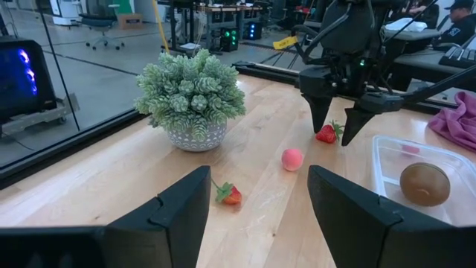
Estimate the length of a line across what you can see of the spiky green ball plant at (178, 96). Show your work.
Real span ≈ 14.4 cm
Edges: (136, 101), (241, 91)
Span in pixels = √((241 - 136)² + (101 - 91)²) = 105 px
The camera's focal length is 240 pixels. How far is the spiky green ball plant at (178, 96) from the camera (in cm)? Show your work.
Distance = focal length · real span / span in pixels = 240 · 14.4 / 105 = 32.9 cm
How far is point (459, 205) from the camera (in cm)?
31.0
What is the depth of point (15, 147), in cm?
159.6
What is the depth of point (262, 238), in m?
0.247
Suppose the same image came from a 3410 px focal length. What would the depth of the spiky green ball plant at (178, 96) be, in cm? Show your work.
Distance = focal length · real span / span in pixels = 3410 · 14.4 / 105 = 467.7 cm
